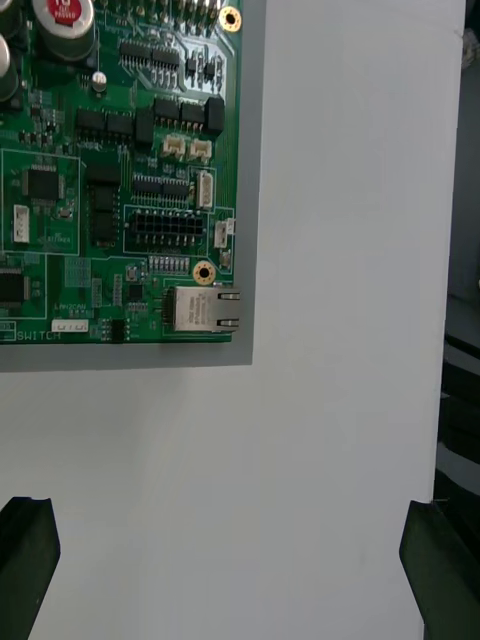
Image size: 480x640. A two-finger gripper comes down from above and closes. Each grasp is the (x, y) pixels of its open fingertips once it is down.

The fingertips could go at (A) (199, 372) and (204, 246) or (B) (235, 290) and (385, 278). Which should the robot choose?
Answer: A

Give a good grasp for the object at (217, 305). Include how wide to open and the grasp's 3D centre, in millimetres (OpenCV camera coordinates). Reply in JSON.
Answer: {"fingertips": [[204, 360], [205, 260]], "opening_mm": 41, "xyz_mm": [-12, -4, 161]}

